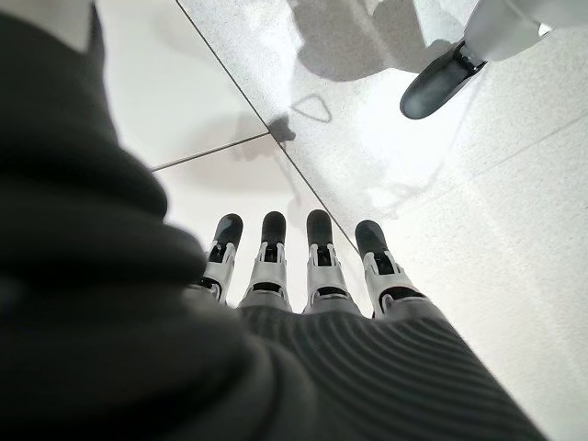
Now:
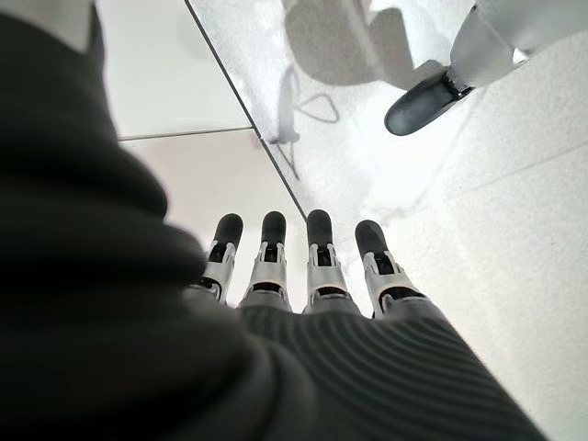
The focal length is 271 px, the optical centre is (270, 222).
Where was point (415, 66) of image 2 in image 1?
[425, 47]
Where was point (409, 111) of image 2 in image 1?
[424, 93]
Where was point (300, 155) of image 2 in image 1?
[318, 152]
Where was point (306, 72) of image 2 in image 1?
[314, 69]
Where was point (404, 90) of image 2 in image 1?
[416, 73]
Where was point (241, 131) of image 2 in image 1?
[256, 139]
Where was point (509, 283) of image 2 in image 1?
[546, 253]
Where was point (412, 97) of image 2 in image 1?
[425, 79]
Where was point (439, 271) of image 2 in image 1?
[473, 249]
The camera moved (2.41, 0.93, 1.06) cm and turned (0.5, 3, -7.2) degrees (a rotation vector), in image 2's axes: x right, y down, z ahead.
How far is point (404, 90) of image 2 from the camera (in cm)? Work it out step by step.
Match in image 1: (416, 73)
Lens distortion: small
With the camera's turn undone = (416, 73) rotated by (-0.5, -3, 7.2) degrees = (414, 98)
Parallax in x = 414 − 404 = 10 px
Pixels from centre = 414 − 270 = 144 px
Depth = (focal length × move right − pixels from centre × move ahead) ÷ parallax = (271 × 2.41 − 144 × 1.06) ÷ 10 = (653.11 − 152.64) ÷ 10 = 500.47 ÷ 10 = 50.0 cm
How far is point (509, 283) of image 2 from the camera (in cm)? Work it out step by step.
Match in image 1: (546, 253)
Lens distortion: small
With the camera's turn undone = (546, 253) rotated by (-0.5, -3, 7.2) degrees = (513, 286)
Parallax in x = 513 − 509 = 4 px, too small to triangulate
Depth ≈ 54.4 cm
